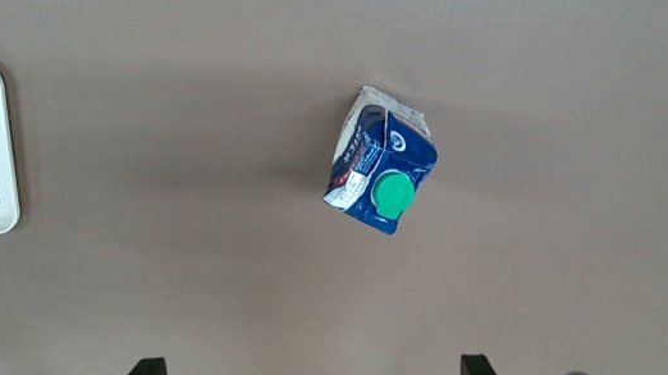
Looking at this photo, what's the depth of the green cap at pixel (x=393, y=191), in mm?
=> 377 millimetres
I'd like to know the width of the green cap at pixel (x=393, y=191). Use mm.
=> 32 millimetres
